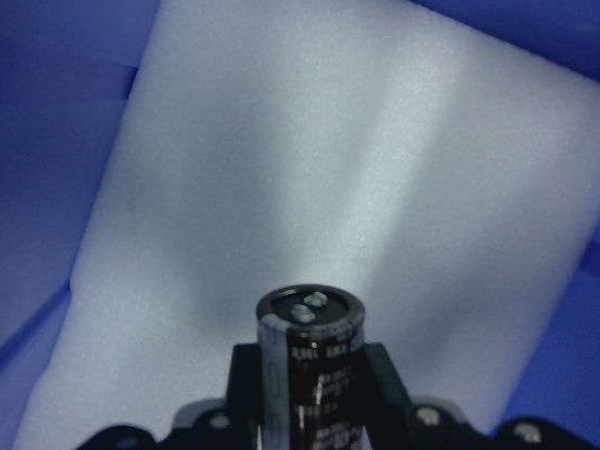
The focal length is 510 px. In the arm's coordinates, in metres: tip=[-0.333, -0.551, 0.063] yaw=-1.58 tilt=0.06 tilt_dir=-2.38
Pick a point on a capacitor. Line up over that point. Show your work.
Capacitor: pixel (309, 324)
Spot straight below the gripper: (308, 373)
Gap right in the picture ~ -0.001 m
Gap up in the picture ~ 0.023 m
Picture right, in the arm's axes = (cos(yaw), sin(yaw)) = (cos(-1.58), sin(-1.58)) = (-0.009, -1.000)
Picture up, in the arm's axes = (-sin(yaw), cos(yaw)) = (1.000, -0.009)
Move = gap right * picture right + gap up * picture up = -0.001 * (-0.009, -1.000) + 0.023 * (1.000, -0.009) = (0.023, 0.001) m
Target = tip + move = (-0.333, -0.551) + (0.023, 0.001) = (-0.310, -0.550) m
Length of the move = sqrt(0.023**2 + 0.001**2) = 0.023 m
Lined up before moving (within 0.02 m)? 0.023 >= 0.02, so no
